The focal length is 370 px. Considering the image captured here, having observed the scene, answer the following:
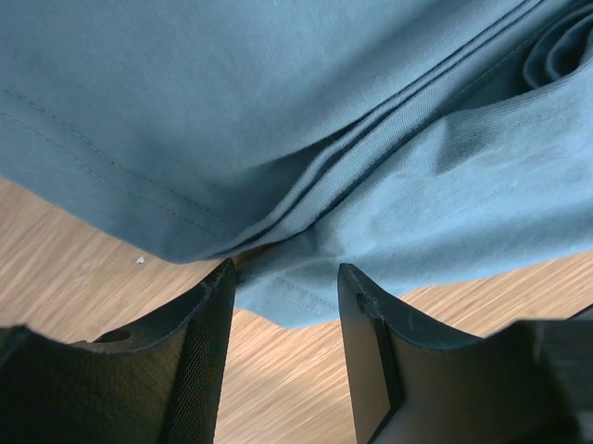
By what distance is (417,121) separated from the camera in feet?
0.390

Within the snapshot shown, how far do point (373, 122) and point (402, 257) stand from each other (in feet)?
0.238

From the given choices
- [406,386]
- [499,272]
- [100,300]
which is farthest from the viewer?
[499,272]

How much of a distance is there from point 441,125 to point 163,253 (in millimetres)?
106

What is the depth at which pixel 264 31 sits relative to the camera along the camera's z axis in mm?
101

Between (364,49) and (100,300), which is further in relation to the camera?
(100,300)

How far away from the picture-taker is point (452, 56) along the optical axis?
0.348ft

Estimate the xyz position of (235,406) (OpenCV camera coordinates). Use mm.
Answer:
(-41, 121, 239)

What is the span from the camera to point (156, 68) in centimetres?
10.1

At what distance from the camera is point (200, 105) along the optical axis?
0.110 m

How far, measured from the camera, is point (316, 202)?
5.03 inches

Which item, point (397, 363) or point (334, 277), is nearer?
point (397, 363)

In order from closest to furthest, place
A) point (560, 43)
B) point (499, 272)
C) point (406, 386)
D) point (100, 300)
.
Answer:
point (406, 386) < point (560, 43) < point (100, 300) < point (499, 272)

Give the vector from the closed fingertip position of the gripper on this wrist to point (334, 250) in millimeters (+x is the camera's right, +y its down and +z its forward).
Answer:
(18, -8, -7)

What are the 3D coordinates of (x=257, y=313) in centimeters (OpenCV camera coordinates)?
(-1.9, 4.1, 16.8)

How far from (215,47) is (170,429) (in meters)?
0.095

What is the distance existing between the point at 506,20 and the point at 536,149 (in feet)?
0.135

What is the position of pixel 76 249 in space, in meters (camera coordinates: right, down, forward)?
(-0.081, 0.009, 0.133)

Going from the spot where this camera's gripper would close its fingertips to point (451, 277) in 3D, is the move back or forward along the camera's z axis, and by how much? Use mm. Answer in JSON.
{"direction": "forward", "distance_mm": 28}

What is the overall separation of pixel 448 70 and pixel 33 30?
0.372 feet

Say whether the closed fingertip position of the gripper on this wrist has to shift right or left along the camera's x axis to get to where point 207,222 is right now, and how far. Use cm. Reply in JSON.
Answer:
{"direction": "left", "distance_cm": 3.0}

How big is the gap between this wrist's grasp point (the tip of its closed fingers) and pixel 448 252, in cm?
7.6

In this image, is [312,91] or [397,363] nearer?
[397,363]

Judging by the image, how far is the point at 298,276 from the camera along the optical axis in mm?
157

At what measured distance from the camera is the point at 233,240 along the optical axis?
13.4 centimetres

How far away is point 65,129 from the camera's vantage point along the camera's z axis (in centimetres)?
10.5

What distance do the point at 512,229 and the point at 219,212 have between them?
0.438 feet
